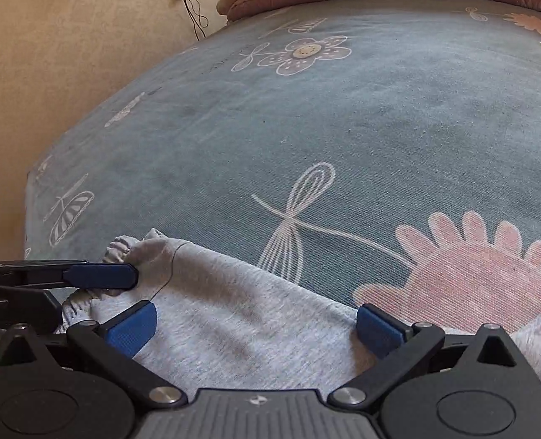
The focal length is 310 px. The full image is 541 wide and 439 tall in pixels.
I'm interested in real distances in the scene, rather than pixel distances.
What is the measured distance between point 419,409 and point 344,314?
3.51 inches

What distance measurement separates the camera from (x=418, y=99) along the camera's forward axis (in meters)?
0.277

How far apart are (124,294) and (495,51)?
1.702ft

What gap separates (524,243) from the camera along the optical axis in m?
0.147

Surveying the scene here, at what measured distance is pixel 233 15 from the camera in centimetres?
110.3

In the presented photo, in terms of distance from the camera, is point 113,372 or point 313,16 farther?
point 313,16

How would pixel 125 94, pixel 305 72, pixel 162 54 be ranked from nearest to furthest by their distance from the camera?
1. pixel 305 72
2. pixel 125 94
3. pixel 162 54

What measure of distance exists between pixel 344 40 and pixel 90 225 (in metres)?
0.490

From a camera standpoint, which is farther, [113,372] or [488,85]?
[488,85]

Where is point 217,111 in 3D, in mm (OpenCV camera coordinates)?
(-74, -153, 421)

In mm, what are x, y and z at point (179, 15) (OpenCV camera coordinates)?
(-494, -1154, 1423)

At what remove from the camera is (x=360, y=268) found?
181 mm

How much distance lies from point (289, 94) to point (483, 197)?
27.0cm

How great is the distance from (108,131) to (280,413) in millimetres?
715

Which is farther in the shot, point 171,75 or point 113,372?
point 171,75

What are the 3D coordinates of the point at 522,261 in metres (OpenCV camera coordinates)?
(0.152, 0.023, 0.141)

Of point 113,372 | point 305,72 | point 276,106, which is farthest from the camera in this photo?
point 305,72

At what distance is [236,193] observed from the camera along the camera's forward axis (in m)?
0.271

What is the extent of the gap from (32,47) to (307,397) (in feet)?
5.560

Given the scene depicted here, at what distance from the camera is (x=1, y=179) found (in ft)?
3.571

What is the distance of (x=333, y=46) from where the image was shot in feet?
1.504

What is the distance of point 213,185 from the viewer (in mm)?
293

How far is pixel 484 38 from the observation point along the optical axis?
0.336 m
